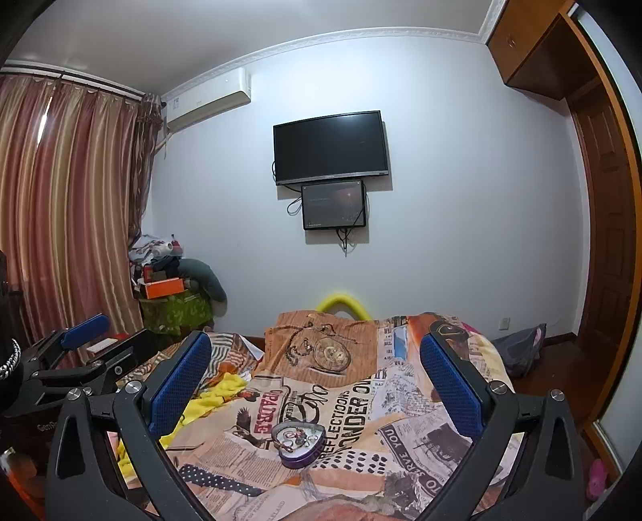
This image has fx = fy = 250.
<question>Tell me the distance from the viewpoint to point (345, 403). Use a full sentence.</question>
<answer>From where the picture was taken, point (345, 403) is about 0.48 m away.</answer>
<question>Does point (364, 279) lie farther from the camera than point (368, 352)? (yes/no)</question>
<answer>yes</answer>
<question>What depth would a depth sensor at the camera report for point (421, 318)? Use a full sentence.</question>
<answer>From the viewpoint of this photo, point (421, 318) is 0.89 m away.</answer>
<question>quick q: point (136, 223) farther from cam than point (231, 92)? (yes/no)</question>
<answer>yes</answer>
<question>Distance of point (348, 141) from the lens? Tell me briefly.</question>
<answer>The scene depth at point (348, 141) is 1.40 m.</answer>
